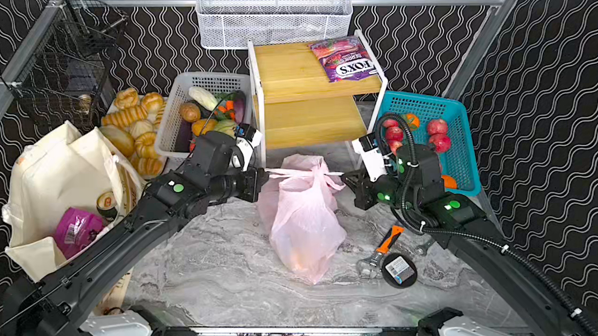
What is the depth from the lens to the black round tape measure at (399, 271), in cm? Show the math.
Edge pixels: (399, 254), (399, 288)
Physical span ≈ 8.0 cm
Apparent span = 288 − 254 = 34 px
Focal length ≈ 350 px
Depth = focal length × physical span / apparent span = 350 × 8.0 / 34 = 82.4 cm
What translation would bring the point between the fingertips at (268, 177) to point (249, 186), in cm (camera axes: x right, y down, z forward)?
-3.8, 0.6, -9.8
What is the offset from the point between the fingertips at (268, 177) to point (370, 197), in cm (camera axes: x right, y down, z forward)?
20.4, 3.2, -6.6
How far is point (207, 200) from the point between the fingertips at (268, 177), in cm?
21.9
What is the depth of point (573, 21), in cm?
75.3
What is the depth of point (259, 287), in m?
0.843
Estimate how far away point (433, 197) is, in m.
0.587
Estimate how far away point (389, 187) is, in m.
0.662
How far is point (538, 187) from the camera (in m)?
0.839
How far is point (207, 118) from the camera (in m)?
1.142
